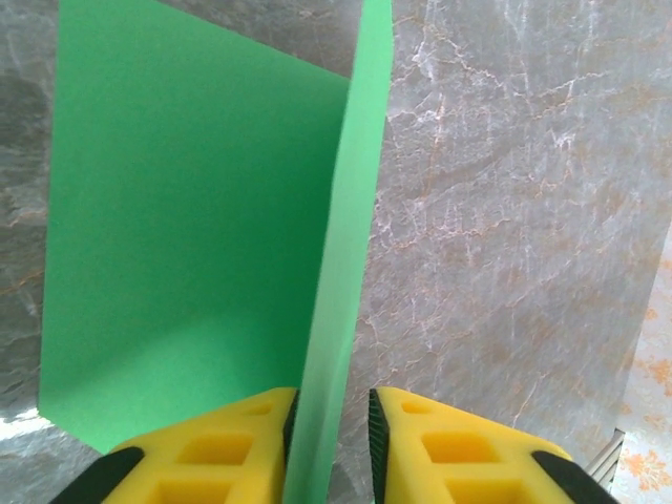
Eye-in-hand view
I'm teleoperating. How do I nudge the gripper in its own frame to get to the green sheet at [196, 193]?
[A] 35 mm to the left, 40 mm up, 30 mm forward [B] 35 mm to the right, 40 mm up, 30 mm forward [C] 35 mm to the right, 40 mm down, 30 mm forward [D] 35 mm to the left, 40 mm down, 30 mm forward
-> [A] 35 mm to the left, 40 mm up, 30 mm forward
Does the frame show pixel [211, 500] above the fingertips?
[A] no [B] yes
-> [A] no
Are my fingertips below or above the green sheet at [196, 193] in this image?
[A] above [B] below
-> [B] below
